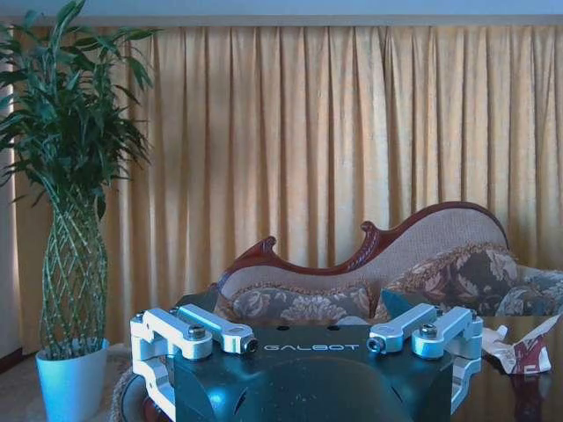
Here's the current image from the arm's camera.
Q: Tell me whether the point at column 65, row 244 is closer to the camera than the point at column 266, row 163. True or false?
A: true
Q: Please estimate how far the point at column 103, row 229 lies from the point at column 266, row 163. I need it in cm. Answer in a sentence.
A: The vector from the point at column 103, row 229 to the point at column 266, row 163 has a length of 124 cm.
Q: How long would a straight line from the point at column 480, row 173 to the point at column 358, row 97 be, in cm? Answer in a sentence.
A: The distance of the point at column 480, row 173 from the point at column 358, row 97 is about 106 cm.
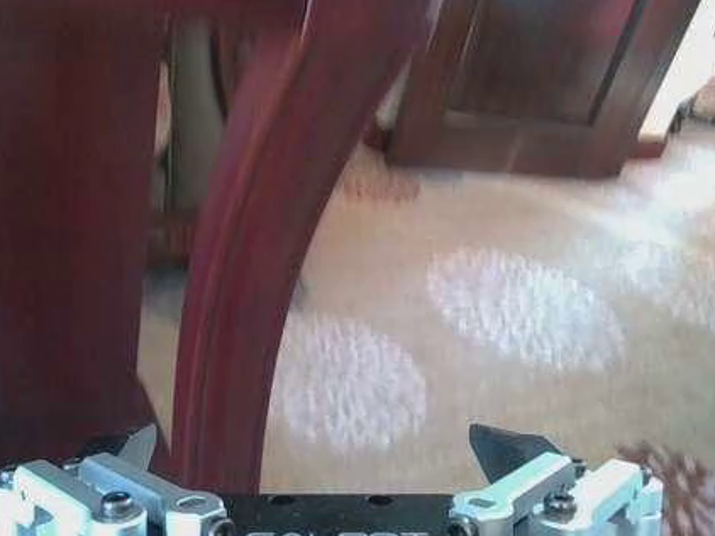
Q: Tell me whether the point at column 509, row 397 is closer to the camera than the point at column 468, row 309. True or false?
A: true
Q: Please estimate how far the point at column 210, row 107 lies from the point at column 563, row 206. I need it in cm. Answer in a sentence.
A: The vector from the point at column 210, row 107 to the point at column 563, row 206 has a length of 129 cm.
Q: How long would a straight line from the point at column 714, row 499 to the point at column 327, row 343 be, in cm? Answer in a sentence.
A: The distance of the point at column 714, row 499 from the point at column 327, row 343 is about 66 cm.
